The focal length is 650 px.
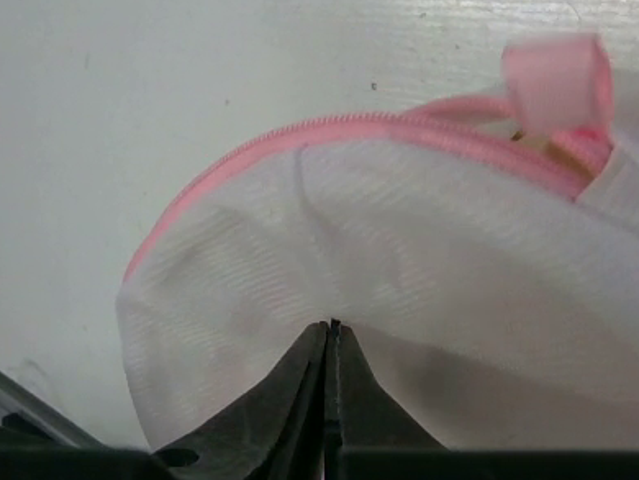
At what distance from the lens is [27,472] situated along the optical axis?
3.4 cm

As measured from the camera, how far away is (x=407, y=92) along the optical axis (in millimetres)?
257

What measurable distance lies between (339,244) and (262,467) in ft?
0.268

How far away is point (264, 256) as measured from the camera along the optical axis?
0.515ft

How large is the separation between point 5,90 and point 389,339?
1.331 feet

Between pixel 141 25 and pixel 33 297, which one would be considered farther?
pixel 33 297

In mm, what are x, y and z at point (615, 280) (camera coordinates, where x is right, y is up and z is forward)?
(59, -8, 125)

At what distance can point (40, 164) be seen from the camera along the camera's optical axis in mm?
450

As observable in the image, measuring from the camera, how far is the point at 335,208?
14.5 cm

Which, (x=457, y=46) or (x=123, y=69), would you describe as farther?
(x=123, y=69)

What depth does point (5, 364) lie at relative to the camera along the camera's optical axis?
0.555 m

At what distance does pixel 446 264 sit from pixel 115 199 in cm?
30.5

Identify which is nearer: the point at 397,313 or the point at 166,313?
the point at 397,313

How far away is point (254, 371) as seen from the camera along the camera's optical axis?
0.550 ft

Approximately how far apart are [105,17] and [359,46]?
17.7 centimetres

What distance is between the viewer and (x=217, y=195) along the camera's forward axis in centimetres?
15.6

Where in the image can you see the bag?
(503, 277)

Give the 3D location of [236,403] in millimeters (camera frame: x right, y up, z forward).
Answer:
(-12, -25, 97)
